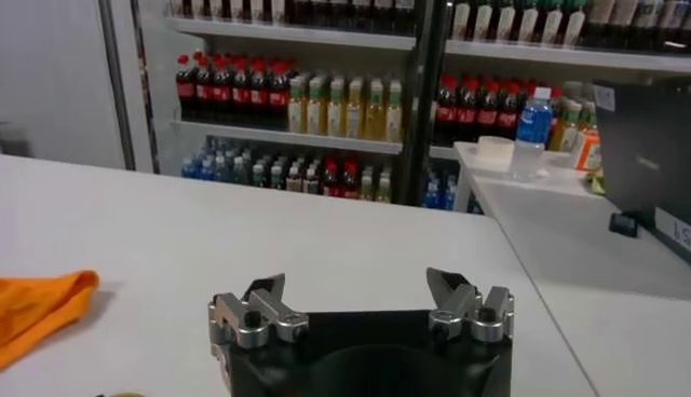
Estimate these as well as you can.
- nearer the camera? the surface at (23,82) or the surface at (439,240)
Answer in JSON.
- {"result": "surface at (439,240)"}
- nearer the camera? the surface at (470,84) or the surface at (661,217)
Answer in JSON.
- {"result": "surface at (661,217)"}
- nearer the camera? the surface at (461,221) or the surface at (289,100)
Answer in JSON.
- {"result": "surface at (461,221)"}
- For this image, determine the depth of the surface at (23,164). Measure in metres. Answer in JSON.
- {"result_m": 0.671}
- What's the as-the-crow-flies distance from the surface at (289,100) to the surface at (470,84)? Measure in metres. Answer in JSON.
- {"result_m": 0.644}
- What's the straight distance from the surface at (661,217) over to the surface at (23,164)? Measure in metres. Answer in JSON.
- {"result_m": 1.119}
